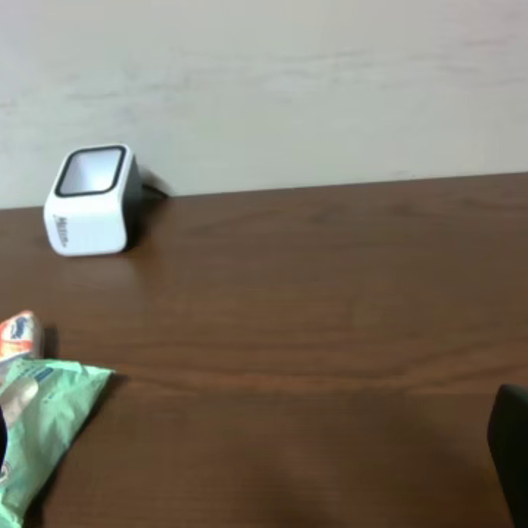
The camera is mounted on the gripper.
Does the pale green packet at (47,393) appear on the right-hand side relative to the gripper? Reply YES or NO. NO
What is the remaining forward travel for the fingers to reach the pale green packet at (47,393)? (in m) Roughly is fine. Around 0.17 metres to go.
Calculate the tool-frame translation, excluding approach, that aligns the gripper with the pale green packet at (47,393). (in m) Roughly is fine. It's 0.12 metres to the left and 0.13 metres down.
